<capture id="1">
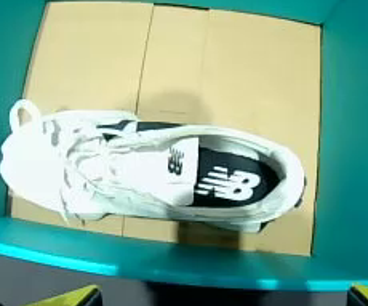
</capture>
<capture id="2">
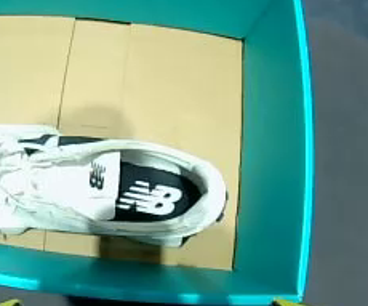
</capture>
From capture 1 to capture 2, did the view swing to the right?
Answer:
yes
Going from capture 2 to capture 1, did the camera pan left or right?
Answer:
left
